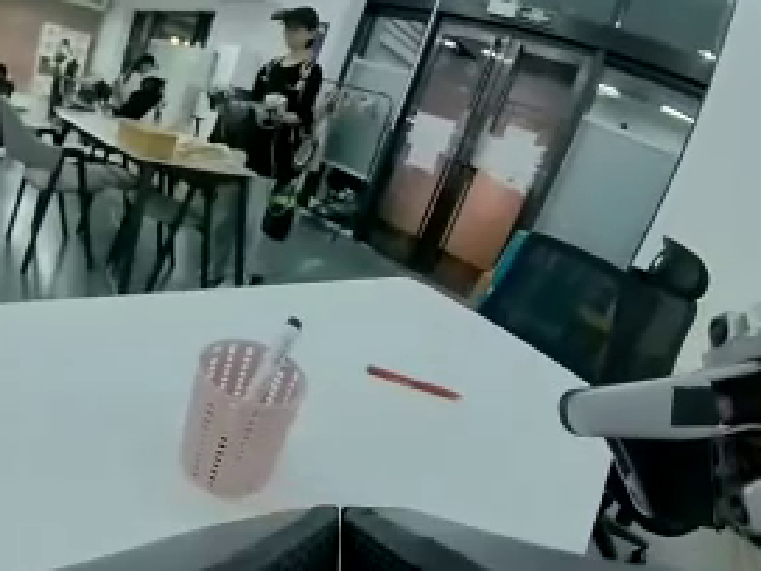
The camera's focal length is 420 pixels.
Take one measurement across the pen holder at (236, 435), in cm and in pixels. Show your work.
Physical span ≈ 12.5 cm
Opposite edges: (205, 487), (263, 348)
Span in pixels = √((263 − 205)² + (487 − 348)²) = 151 px
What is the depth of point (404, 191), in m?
4.266
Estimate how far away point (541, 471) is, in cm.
50.3
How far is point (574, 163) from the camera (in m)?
3.369
